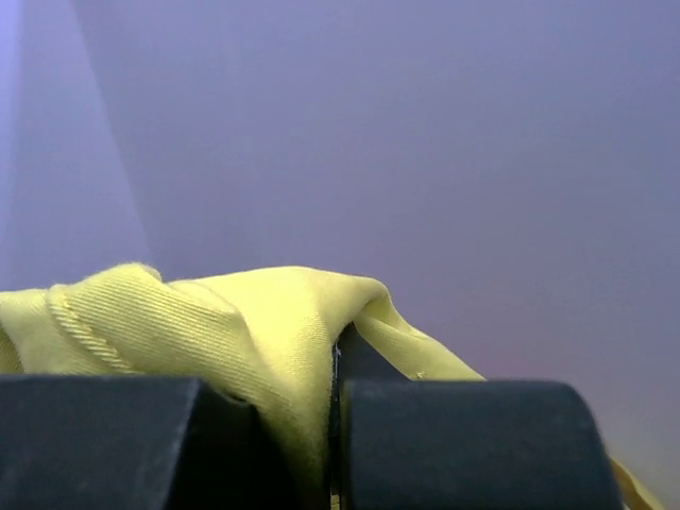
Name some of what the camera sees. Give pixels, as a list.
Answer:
- yellow cloth (235, 330)

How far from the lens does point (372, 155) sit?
50.3cm

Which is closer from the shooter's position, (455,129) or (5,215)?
(455,129)

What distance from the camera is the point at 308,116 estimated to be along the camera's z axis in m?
0.514

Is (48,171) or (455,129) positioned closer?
(455,129)

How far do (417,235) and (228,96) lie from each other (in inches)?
11.95

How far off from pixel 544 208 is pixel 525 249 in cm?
5.0

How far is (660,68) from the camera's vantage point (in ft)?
1.250

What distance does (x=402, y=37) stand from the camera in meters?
0.447

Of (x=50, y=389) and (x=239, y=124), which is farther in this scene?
(x=239, y=124)

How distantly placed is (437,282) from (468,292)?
0.040 metres

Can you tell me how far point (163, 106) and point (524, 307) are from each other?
21.77 inches

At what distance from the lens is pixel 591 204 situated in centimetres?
43.9

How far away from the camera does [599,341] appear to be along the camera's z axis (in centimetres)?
48.4

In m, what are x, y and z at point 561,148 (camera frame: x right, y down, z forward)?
(0.231, -0.118, 0.432)

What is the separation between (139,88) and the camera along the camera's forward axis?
23.03 inches

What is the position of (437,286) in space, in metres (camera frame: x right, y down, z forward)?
(0.124, 0.032, 0.535)

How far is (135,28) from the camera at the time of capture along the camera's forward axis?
1.806ft
